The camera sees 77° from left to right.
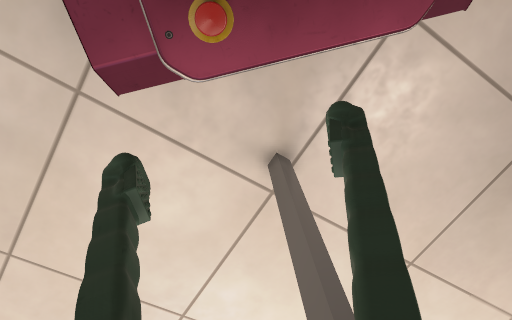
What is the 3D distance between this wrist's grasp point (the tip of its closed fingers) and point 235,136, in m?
0.513

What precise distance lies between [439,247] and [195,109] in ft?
2.371

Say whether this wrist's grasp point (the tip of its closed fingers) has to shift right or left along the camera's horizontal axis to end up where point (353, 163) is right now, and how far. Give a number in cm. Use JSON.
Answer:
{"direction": "right", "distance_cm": 4.6}

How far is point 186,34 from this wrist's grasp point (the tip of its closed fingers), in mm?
226

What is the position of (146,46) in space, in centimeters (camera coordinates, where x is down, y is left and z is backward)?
(-14.4, 13.9, -41.3)

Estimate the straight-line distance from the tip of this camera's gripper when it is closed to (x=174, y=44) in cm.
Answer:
22.7

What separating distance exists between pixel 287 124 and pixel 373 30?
1.093ft

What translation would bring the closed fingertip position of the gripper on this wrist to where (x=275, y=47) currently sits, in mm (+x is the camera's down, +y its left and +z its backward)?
(-119, -33, -188)

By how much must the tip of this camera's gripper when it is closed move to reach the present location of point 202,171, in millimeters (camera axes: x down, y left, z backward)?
(32, 106, -538)

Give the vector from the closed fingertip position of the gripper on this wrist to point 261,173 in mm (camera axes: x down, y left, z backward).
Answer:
(37, -23, -552)

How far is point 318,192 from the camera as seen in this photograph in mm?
757

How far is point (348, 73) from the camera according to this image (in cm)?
64.6

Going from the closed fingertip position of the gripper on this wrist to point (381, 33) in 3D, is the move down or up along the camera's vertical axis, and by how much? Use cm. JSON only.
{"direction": "up", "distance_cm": 13.5}

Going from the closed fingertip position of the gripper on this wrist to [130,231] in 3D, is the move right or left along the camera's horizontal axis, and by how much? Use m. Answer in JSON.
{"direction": "left", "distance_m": 0.035}

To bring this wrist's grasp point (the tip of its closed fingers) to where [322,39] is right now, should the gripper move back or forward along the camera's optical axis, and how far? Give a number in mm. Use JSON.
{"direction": "forward", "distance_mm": 189}

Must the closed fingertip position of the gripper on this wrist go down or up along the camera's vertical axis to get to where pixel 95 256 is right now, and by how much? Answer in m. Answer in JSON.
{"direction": "down", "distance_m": 0.036}

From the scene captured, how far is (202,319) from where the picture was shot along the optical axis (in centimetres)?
90.1

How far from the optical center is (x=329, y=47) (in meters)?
0.367

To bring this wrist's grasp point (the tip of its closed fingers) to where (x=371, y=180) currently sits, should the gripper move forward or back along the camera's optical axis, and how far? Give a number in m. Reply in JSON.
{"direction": "back", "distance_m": 0.070}

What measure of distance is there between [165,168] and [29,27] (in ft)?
1.140
